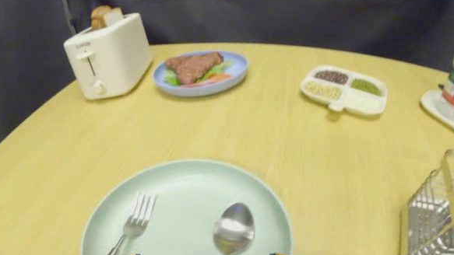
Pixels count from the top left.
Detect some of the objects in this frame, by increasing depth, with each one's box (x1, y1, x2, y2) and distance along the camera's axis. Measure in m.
1. white divided dish: [300, 65, 388, 116], 0.401 m
2. white toaster: [64, 13, 152, 100], 0.436 m
3. brown steak: [165, 51, 223, 85], 0.499 m
4. blue oval plate: [153, 50, 248, 97], 0.528 m

